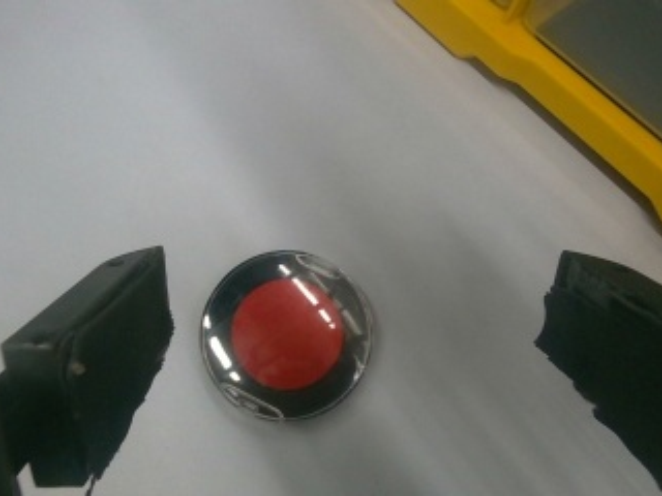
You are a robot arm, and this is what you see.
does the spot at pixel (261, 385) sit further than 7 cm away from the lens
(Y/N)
Y.

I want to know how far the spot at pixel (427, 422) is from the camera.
Roughly 16.1 cm.

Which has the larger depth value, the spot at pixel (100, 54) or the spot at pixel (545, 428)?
The spot at pixel (100, 54).

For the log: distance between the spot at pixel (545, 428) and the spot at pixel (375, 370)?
Roughly 6.4 cm.

